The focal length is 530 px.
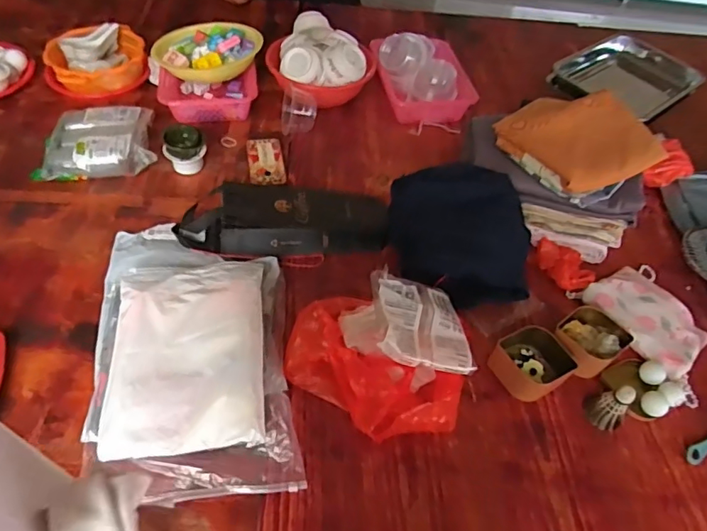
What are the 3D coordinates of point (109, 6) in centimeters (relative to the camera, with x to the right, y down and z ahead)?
(-70.7, -75.3, 152.3)

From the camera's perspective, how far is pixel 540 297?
38.11 inches

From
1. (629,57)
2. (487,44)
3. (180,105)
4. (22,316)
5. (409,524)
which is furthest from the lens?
(487,44)

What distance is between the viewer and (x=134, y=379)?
2.481 feet

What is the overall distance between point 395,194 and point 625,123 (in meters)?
0.478

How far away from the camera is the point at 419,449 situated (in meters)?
0.768

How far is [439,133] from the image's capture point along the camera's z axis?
1.260m

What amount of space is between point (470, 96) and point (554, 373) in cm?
70.1

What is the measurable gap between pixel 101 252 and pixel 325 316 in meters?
0.443

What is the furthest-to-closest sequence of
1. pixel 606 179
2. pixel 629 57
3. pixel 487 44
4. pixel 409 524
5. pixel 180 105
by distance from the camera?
pixel 487 44 > pixel 629 57 > pixel 180 105 > pixel 606 179 > pixel 409 524

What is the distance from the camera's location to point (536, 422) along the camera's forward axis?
0.817 meters

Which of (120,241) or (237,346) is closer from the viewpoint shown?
(237,346)

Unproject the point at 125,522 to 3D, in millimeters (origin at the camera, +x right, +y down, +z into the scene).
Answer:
(-109, 124, 252)

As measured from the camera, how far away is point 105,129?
3.620ft

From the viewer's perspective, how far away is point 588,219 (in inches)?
38.78

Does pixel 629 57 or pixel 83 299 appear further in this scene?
pixel 629 57

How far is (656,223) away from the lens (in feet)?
3.663

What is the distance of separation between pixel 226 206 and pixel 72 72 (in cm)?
59.4

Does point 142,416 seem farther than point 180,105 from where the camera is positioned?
No

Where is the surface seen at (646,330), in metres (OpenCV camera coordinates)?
(0.516, 0.114, 0.925)

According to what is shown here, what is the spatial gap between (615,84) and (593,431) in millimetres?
934

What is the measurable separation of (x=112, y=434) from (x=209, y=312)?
212mm

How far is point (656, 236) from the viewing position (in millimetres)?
1090
